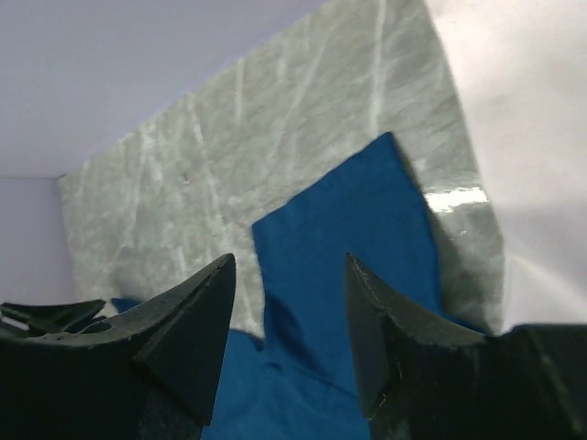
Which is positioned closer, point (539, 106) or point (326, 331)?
point (539, 106)

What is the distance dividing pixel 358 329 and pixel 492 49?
13.3 cm

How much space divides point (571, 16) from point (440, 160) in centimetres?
9.6

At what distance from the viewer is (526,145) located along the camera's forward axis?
0.495 ft

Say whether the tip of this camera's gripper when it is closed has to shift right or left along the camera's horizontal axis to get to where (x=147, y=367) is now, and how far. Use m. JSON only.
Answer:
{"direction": "left", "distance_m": 0.023}

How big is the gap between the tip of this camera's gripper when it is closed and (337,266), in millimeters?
133

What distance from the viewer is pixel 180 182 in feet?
1.38

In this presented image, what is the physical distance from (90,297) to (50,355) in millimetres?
760

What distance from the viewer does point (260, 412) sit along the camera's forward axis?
0.36 m

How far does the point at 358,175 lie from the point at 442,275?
8.7cm

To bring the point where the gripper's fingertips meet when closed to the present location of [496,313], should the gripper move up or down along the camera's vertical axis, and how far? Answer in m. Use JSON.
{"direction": "down", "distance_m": 0.036}

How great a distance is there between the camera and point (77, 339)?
0.06 meters

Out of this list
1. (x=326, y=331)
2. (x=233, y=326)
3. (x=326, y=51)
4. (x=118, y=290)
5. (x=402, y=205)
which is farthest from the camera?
(x=118, y=290)

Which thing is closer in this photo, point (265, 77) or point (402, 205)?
point (402, 205)

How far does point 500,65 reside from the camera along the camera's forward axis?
0.15 meters

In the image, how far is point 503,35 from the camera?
15.0 centimetres

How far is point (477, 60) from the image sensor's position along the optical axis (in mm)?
160

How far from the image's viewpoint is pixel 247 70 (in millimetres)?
324

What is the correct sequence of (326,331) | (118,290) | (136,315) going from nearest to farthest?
(136,315) < (326,331) < (118,290)

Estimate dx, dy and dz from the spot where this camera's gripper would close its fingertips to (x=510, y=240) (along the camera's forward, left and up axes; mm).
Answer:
(13, -100, 8)

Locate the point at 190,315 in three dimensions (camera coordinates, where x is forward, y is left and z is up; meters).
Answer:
(0.091, 0.028, -0.025)

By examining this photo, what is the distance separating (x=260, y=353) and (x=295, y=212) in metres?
0.15

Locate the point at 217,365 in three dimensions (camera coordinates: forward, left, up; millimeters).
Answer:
(121, 28, -50)

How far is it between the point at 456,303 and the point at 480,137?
10.6cm

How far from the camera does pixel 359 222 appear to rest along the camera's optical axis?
25.7cm

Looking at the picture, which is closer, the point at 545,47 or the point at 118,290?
the point at 545,47

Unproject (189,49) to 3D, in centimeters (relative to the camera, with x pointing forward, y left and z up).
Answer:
(31.0, 9.7, 14.6)
